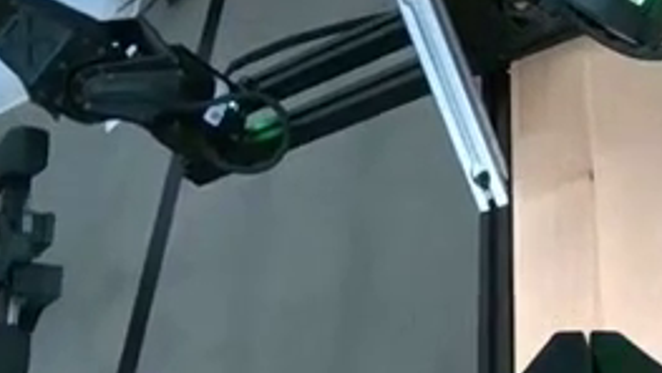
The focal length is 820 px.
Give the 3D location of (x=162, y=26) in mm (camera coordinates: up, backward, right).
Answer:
(545, -3024, -552)

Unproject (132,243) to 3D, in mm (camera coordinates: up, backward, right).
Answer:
(-162, -2456, -535)

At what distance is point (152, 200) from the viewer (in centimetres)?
249.8

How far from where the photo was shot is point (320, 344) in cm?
176.3

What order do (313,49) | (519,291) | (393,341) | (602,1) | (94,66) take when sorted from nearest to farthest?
1. (602,1)
2. (519,291)
3. (94,66)
4. (313,49)
5. (393,341)

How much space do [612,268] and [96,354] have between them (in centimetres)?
205.6

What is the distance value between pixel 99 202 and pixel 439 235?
134.8 cm

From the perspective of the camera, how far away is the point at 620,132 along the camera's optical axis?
0.444m

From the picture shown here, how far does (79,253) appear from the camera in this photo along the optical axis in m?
2.607

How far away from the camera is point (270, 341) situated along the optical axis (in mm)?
1874

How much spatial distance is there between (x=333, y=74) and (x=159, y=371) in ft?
5.185

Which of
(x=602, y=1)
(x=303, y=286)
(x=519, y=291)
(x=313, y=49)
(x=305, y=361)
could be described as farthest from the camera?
(x=303, y=286)

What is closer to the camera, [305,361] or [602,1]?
[602,1]

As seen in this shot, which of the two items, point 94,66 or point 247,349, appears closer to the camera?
point 94,66

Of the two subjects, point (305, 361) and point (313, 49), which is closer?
point (313, 49)

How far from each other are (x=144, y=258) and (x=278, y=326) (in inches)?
24.53

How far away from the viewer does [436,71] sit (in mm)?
478

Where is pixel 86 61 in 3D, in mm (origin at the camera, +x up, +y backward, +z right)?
(81, -586, -154)

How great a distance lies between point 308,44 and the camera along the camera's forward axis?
699mm

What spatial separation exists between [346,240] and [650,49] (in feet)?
5.187

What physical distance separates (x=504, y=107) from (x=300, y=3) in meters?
2.041

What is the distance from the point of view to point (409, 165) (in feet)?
6.114

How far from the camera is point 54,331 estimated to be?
2.477 m
